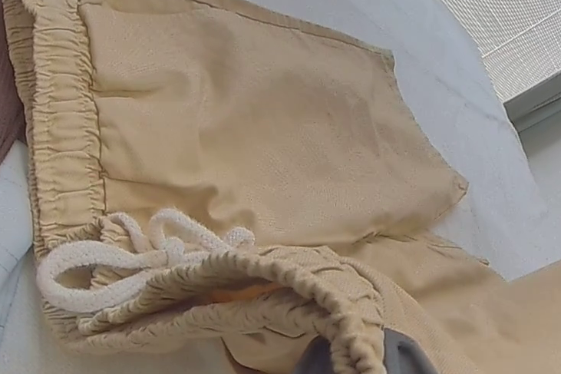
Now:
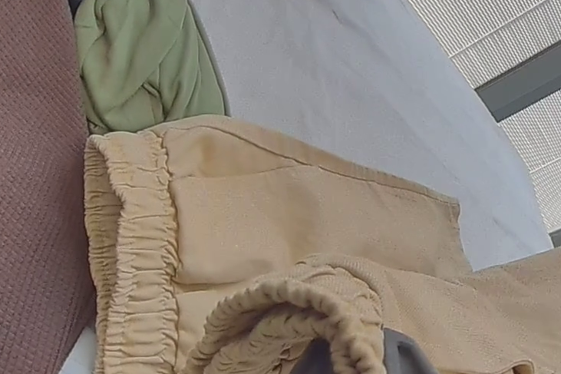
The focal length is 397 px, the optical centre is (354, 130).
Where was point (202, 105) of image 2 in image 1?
out of view
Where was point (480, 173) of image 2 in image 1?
[419, 36]
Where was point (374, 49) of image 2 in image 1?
out of view
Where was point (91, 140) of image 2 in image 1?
out of view
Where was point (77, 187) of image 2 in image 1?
out of view
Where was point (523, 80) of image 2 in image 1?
out of view
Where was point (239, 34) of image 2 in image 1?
out of view
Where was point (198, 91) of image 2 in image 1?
out of view
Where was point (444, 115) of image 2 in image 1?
out of view
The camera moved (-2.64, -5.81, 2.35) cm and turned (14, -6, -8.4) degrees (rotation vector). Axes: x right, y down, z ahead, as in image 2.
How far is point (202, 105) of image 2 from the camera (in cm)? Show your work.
In image 1: out of view, so can't triangulate
Depth ≈ 21.3 cm
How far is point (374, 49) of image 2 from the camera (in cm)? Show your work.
In image 1: out of view, so can't triangulate
Depth ≈ 60.9 cm
